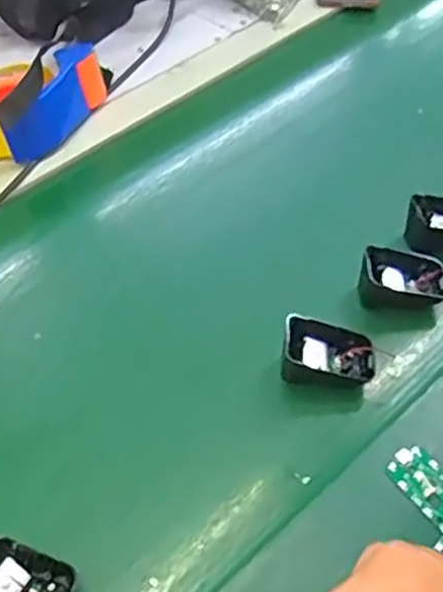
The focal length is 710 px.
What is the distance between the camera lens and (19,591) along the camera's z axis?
439 millimetres

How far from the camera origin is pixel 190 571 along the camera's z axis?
18.40 inches

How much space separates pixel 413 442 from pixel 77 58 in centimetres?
48.9

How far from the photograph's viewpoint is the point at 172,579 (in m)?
0.466

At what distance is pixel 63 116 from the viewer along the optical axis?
28.22 inches

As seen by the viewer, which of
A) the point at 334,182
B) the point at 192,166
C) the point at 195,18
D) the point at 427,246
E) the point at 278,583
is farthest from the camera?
the point at 195,18

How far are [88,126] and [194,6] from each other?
0.272 meters

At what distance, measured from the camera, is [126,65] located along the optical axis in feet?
2.741

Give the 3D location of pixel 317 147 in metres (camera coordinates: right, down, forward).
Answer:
(0.105, -0.165, 0.788)

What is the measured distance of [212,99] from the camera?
77.6 centimetres

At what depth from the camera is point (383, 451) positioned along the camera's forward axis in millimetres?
510

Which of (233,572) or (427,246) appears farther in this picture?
(427,246)

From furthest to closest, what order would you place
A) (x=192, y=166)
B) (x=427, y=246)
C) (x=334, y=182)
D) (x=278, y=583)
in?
1. (x=334, y=182)
2. (x=192, y=166)
3. (x=427, y=246)
4. (x=278, y=583)

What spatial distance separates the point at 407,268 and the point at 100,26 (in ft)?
1.730

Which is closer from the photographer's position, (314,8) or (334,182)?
(334,182)

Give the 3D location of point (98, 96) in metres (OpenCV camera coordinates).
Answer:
(-0.134, -0.218, 0.757)

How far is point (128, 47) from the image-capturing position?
0.866 meters

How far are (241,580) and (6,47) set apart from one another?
688 mm

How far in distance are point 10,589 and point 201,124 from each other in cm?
49.4

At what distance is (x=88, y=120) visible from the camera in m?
0.757

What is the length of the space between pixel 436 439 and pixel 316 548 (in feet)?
0.389

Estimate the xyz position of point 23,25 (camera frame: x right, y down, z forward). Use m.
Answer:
(-0.247, -0.338, 0.852)

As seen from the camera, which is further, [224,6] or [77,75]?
[224,6]
